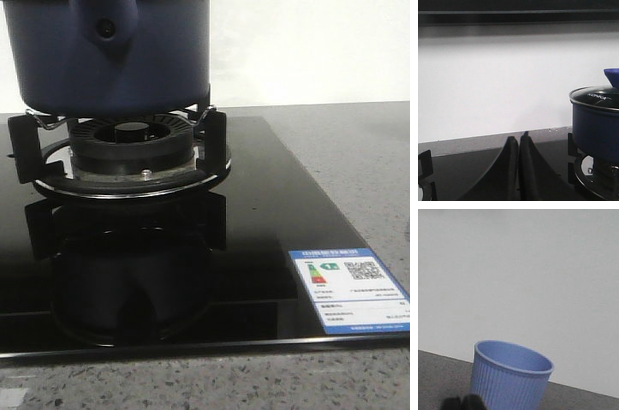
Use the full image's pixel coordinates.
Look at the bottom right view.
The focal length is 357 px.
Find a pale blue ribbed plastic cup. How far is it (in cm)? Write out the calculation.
Pixel: (511, 390)
Edges: (471, 376), (539, 404)
Size in pixels = √((539 − 471)² + (404 − 376)²) = 74 px
Actual size ≈ 7.3 cm
Distance = focal length × actual size / size in pixels = 357 × 7.3 / 74 = 35.2 cm
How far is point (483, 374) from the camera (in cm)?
34.9
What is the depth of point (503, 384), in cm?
33.7
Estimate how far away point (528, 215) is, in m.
0.545
